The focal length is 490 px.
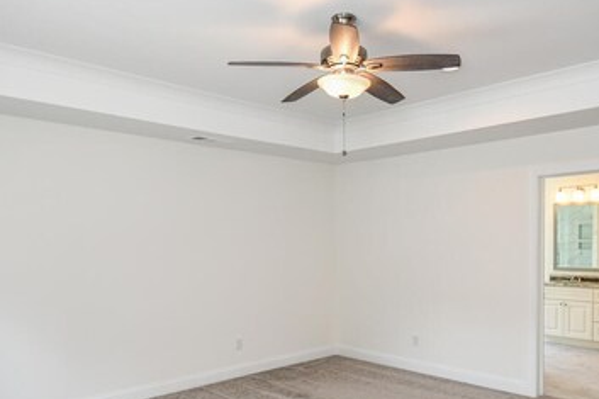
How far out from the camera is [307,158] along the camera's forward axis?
5831mm

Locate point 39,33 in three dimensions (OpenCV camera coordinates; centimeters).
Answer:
(-153, -98, 330)

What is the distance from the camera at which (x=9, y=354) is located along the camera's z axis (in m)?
4.01

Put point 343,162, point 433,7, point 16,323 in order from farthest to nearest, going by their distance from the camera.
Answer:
point 343,162, point 16,323, point 433,7

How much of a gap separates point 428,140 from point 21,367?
394cm

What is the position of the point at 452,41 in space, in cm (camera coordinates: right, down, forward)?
(99, -100, 311)

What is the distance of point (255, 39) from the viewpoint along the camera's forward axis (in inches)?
127

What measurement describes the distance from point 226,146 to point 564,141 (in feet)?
10.7

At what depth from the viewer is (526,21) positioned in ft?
9.12

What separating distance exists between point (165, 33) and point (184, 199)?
2.09m

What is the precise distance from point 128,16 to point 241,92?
1.44m

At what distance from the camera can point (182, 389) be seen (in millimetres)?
4785

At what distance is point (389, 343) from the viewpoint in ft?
18.0

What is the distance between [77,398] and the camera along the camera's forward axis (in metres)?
4.25

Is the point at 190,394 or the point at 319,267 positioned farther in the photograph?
the point at 319,267

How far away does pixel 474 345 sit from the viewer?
4.66 metres

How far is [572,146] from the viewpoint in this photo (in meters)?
4.05

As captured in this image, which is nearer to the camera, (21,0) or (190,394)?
(21,0)

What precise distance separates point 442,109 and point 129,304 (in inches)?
132

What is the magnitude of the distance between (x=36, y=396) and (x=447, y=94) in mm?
4181

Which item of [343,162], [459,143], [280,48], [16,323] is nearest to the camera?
[280,48]

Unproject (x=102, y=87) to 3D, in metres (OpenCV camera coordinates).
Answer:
(-1.43, -0.82, 3.98)

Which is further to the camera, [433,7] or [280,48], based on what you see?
[280,48]
